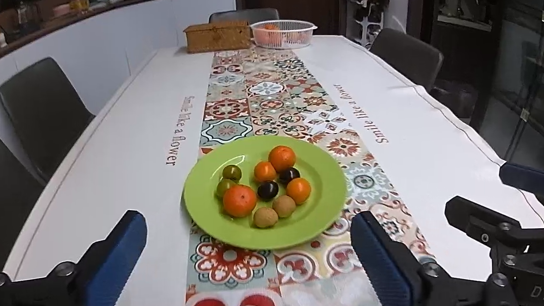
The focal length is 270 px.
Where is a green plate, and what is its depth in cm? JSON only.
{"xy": [316, 164], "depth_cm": 39.5}
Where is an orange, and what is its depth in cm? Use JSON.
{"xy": [240, 198], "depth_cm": 32.0}
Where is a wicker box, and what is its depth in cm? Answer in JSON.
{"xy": [215, 36], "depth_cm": 100.7}
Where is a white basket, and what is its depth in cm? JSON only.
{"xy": [291, 34], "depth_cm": 97.1}
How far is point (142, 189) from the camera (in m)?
0.396
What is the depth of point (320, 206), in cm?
32.9
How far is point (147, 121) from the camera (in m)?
0.582
